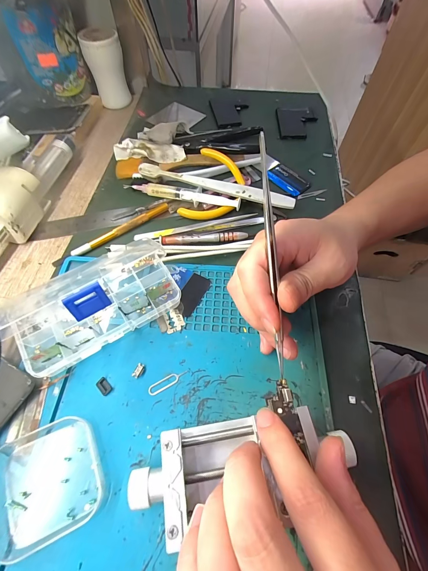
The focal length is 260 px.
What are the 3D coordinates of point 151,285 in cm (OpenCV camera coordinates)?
(-5.9, 0.0, 24.2)

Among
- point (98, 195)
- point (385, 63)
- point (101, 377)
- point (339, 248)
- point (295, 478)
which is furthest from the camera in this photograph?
point (385, 63)

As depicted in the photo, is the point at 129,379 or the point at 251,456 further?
the point at 129,379

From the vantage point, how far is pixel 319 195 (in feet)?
1.010

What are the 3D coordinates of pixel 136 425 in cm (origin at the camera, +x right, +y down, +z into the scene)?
(-5.8, 10.4, 19.0)

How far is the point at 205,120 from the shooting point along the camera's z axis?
388mm

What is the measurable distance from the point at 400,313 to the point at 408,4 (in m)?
0.984

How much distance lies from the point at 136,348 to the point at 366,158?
1023mm

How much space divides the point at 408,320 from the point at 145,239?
3.850 ft

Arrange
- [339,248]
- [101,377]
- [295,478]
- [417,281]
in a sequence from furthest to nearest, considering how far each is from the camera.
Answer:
1. [417,281]
2. [101,377]
3. [339,248]
4. [295,478]

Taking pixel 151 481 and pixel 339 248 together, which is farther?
pixel 339 248

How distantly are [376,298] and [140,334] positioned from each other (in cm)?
115.6

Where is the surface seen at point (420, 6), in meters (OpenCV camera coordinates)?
(0.525, -0.709, 0.651)

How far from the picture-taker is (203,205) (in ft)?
0.975

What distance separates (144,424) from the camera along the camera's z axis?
191mm

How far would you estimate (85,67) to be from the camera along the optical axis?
0.370 m

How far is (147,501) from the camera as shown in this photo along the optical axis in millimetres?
152

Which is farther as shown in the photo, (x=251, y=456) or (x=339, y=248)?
(x=339, y=248)

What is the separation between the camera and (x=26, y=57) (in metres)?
0.319

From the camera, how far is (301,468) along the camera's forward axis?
11.8 cm

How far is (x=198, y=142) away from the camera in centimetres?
35.2

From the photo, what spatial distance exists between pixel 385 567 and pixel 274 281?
0.142 m

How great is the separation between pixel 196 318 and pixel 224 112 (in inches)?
13.33
